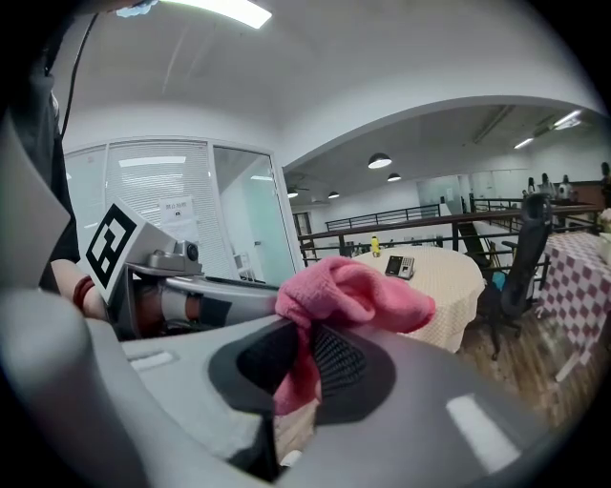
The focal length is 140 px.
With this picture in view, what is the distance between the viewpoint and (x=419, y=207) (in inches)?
232.12

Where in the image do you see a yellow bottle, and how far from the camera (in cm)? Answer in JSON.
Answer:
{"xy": [374, 247], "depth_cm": 126.6}

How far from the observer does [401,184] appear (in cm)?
604.8

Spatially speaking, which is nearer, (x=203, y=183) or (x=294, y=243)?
(x=203, y=183)

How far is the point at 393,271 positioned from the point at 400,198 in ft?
23.305

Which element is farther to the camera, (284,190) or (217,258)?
(284,190)

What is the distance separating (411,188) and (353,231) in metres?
6.340

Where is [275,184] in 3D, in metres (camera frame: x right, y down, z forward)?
(-0.556, -0.964, 2.213)

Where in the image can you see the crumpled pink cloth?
[353, 291]

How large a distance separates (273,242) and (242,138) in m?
1.758

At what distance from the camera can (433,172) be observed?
5041 millimetres

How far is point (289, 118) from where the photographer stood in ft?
6.610

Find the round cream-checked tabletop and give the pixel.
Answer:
[449, 272]

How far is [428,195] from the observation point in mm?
5783

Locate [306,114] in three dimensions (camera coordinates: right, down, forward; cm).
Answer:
(-4.3, -202.3, 181.8)

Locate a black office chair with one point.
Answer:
(532, 239)

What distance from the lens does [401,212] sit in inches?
251.74

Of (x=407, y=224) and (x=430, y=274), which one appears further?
(x=407, y=224)

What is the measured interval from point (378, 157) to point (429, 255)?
8.907 ft

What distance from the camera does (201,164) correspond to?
4.394ft

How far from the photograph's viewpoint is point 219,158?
61.30 inches
